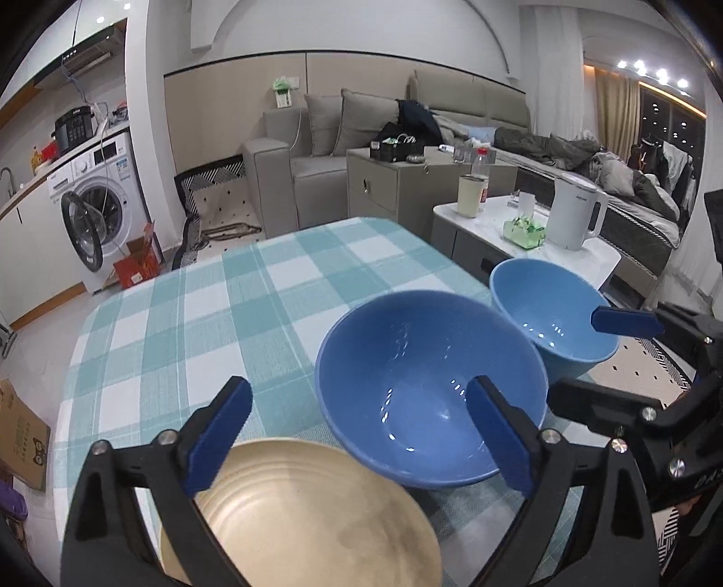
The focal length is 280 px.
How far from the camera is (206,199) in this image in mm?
1739

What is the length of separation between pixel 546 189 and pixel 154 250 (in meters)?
2.32

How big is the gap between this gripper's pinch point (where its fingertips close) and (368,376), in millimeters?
109

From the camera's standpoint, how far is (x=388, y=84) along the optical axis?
1776 mm

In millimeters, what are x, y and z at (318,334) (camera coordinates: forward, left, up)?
(331, 50, -42)

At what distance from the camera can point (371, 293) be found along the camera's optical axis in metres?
0.39

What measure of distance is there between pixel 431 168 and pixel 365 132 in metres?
0.89

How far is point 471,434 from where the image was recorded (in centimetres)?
20.3

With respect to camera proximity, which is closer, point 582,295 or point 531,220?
point 582,295

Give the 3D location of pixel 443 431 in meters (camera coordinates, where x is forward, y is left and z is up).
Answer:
(0.214, -0.073, -0.114)

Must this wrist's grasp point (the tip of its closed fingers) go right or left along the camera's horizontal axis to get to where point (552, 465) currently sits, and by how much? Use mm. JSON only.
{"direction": "right", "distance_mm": 54}

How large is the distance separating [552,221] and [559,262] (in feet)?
0.60

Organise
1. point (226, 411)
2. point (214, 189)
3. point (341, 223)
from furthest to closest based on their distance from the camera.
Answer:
point (214, 189) > point (341, 223) > point (226, 411)

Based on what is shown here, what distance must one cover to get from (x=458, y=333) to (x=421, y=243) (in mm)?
296

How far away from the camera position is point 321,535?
151 millimetres

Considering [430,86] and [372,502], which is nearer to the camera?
[372,502]

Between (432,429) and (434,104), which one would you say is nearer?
(432,429)

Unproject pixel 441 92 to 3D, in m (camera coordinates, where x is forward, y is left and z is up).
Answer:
(1.877, -0.732, 1.853)

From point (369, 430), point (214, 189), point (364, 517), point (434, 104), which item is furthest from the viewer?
point (434, 104)

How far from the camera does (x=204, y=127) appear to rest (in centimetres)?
142.3

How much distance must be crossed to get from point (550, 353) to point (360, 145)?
5.687 feet

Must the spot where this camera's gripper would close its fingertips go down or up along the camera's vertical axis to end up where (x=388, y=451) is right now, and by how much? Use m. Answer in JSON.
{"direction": "down", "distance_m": 0.086}

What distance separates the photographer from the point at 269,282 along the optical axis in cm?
41.6

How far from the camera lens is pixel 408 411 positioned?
0.763 ft

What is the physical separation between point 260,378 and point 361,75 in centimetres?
231.3

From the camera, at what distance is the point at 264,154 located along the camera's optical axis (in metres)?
1.12

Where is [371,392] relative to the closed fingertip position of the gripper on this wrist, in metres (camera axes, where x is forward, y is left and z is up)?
(0.102, -0.010, -0.045)
